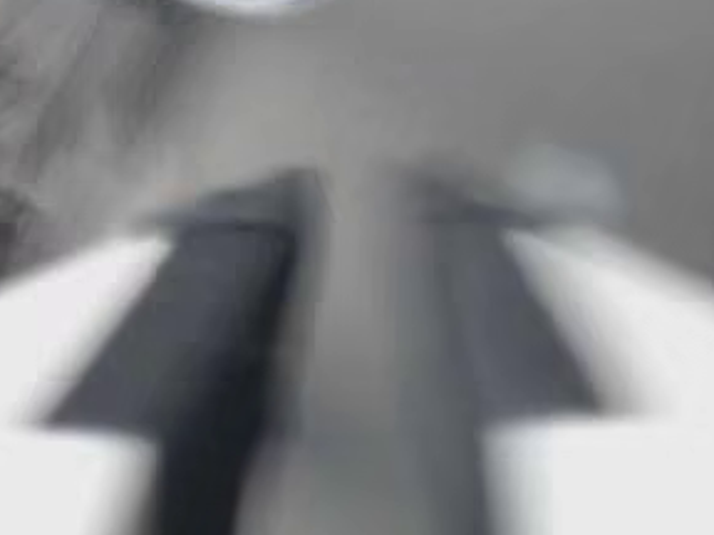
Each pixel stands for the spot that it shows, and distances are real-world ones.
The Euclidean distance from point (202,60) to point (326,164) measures 176 millimetres.
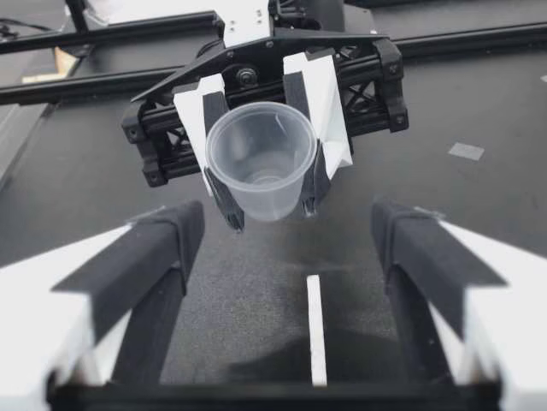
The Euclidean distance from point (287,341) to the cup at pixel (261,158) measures 153 millimetres.
